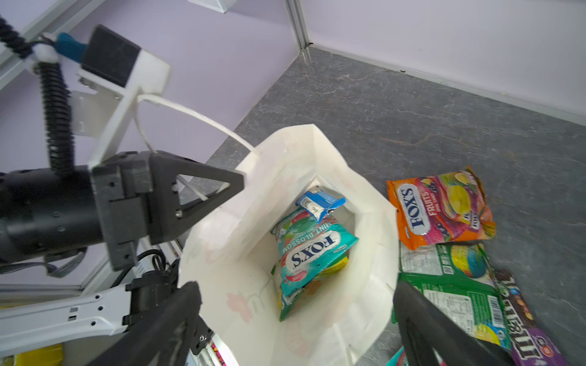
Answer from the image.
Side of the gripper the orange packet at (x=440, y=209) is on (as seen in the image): right
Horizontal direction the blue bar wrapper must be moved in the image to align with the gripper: left.
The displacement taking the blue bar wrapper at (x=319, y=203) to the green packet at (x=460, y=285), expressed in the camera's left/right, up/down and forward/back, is 20.5 cm right, 11.0 cm down and 5.9 cm back.
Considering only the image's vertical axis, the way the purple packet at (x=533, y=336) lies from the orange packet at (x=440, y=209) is down.
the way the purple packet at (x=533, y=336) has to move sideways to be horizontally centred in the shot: left.
